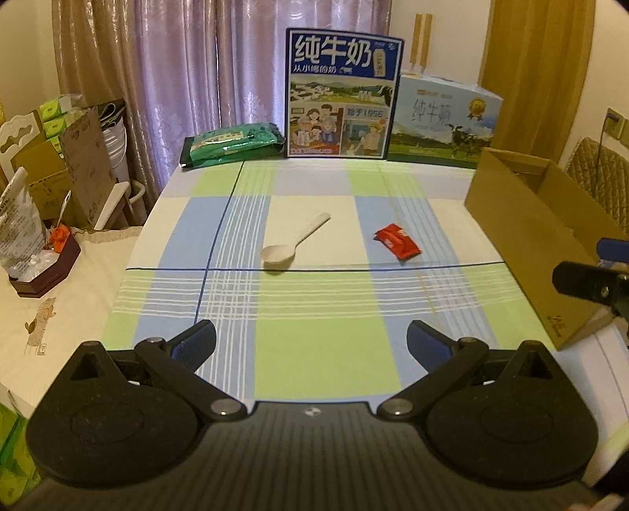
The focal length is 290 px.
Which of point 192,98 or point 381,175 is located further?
point 192,98

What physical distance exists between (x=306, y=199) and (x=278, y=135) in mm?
186

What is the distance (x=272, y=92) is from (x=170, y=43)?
61.4 cm

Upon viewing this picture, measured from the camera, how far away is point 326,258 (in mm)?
403

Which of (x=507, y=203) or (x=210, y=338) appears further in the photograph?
(x=507, y=203)

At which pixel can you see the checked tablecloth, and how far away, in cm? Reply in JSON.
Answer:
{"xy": [314, 307], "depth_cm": 34.4}

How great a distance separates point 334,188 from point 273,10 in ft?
3.911

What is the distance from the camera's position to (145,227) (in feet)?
1.402

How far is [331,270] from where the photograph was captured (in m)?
0.388

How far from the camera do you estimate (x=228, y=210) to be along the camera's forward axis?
466mm

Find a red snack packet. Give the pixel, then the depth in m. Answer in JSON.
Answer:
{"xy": [397, 245], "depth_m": 0.409}

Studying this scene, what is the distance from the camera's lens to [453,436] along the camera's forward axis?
4.6 cm

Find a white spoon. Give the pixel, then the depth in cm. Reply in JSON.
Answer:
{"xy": [290, 249], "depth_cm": 40.1}

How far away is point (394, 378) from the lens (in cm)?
27.6

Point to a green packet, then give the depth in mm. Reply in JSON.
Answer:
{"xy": [235, 143], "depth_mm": 561}

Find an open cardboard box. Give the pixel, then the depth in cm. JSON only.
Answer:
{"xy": [527, 235], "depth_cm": 35.2}

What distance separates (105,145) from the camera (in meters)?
1.027

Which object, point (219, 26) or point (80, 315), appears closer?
point (80, 315)

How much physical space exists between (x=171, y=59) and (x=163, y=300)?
54.82 inches

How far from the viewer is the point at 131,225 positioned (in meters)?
1.312

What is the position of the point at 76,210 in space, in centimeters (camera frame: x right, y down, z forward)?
(-86.4, -15.1, 80.8)

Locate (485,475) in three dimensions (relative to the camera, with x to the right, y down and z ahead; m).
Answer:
(0.031, 0.041, 0.034)
